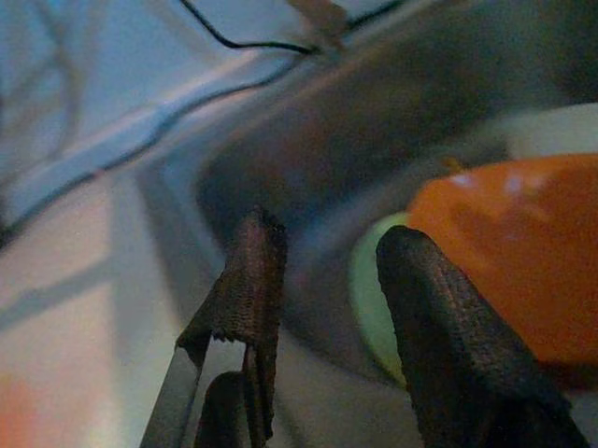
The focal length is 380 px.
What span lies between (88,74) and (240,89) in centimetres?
15.9

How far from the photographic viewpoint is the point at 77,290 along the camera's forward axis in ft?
0.787

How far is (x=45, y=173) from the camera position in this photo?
39.0 centimetres

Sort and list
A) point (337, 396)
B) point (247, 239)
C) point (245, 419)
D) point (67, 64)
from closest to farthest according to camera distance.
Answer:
point (245, 419)
point (247, 239)
point (337, 396)
point (67, 64)

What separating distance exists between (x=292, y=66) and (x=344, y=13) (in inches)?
3.28

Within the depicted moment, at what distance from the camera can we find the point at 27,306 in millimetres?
249

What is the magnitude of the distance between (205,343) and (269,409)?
0.016m

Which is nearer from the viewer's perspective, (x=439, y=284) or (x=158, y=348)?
(x=439, y=284)

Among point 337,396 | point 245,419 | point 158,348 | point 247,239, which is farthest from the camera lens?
point 158,348

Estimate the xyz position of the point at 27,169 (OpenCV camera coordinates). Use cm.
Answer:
(-28.6, -6.3, 38.7)

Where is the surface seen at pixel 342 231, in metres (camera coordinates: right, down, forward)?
(0.046, 0.004, 0.432)

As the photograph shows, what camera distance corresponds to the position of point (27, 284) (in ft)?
0.896

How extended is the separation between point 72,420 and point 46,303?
0.111 metres

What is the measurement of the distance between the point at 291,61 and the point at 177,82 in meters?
0.134

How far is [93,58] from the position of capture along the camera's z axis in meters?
0.375

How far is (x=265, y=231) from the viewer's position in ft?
0.288

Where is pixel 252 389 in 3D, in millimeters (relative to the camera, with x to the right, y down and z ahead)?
(-8, 27, 62)

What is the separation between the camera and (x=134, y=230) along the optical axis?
27.3 centimetres

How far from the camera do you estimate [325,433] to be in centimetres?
11.5

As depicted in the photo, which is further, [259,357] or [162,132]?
[162,132]

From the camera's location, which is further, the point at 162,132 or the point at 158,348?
the point at 162,132

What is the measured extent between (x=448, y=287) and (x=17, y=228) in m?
0.426

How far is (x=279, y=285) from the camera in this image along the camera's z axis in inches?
3.21
